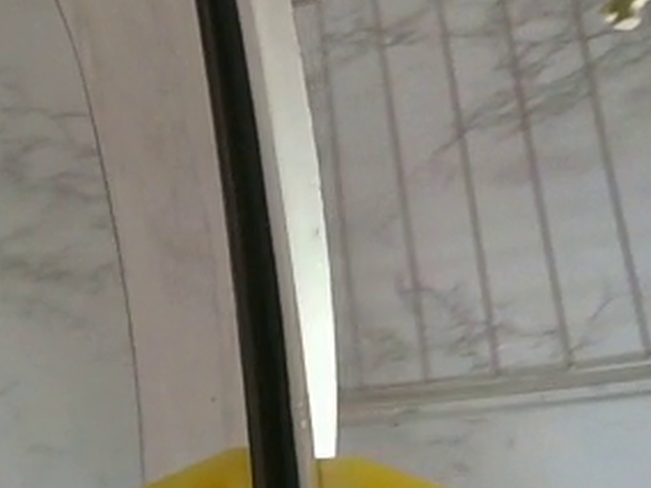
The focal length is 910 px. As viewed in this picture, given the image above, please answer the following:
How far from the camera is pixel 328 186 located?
454 millimetres

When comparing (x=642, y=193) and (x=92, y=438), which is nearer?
(x=642, y=193)

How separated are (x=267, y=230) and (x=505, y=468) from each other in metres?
0.35

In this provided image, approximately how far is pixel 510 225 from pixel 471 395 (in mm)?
77

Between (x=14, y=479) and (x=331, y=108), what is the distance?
26.6cm

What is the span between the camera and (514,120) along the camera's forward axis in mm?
422

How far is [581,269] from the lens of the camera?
1.307 feet

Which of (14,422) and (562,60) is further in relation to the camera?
(14,422)

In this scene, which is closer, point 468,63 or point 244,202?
point 244,202

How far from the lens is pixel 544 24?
1.389 ft

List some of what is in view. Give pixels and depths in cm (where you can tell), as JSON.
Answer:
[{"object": "large white square plate", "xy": [225, 53], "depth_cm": 7.2}, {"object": "silver wire dish rack", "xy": [638, 191]}]

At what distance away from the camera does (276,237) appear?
73 millimetres

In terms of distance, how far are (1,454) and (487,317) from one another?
283 mm

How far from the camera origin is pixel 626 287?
39.0 centimetres

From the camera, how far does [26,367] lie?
51.3 cm

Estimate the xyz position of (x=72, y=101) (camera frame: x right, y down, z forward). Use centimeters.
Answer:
(-15.3, -8.6, 53.5)

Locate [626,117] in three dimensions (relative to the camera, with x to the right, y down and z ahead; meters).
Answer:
(0.134, -0.057, 0.401)

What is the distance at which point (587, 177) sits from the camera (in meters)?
0.40
